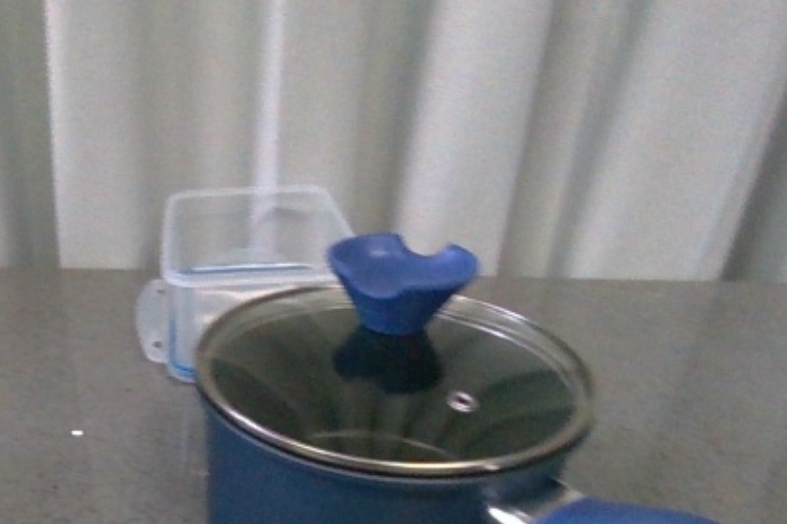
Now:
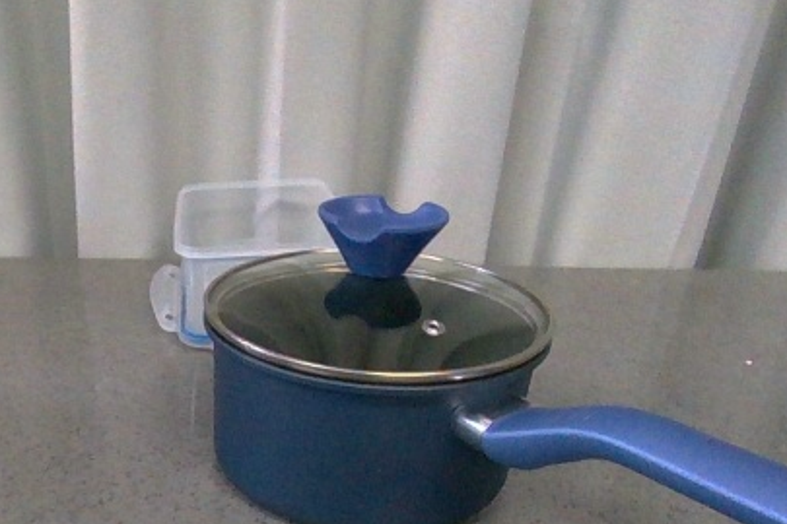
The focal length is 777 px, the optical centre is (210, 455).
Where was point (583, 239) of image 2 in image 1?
[604, 247]
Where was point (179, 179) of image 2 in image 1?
[169, 183]
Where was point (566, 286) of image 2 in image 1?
[586, 301]
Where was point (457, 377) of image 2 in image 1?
[492, 467]
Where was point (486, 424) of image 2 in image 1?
[525, 521]
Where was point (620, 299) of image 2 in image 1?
[644, 319]
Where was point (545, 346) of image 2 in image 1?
[589, 420]
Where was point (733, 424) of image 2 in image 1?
[779, 475]
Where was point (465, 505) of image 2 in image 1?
out of view
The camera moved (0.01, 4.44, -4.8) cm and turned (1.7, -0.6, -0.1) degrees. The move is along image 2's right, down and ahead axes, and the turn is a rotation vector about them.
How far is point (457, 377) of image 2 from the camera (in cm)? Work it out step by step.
In image 1: (492, 467)
Lens distortion: small
Corrected for the turn = (492, 467) rotated by (-1.7, 0.6, 0.1) degrees = (501, 491)
Parallax in y = 491 - 377 = 114 px
Pixels from centre = 491 - 455 = 36 px
Depth = (focal length * move down - pixels from centre * move ahead) / parallax = (777 * 4.44 - 36 * (-4.8)) / 114 = (3449.88 - (-172.8)) / 114 = 3622.68 / 114 = 31.8 cm
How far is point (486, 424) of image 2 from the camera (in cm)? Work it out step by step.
In image 1: (525, 521)
Lens distortion: small
Corrected for the turn = (525, 521) rotated by (-1.7, 0.6, 0.1) degrees = (535, 545)
Parallax in y = 545 - 424 = 121 px
Pixels from centre = 545 - 455 = 90 px
Depth = (focal length * move down - pixels from centre * move ahead) / parallax = (777 * 4.44 - 90 * (-4.8)) / 121 = (3449.88 - (-432)) / 121 = 3881.88 / 121 = 32.1 cm
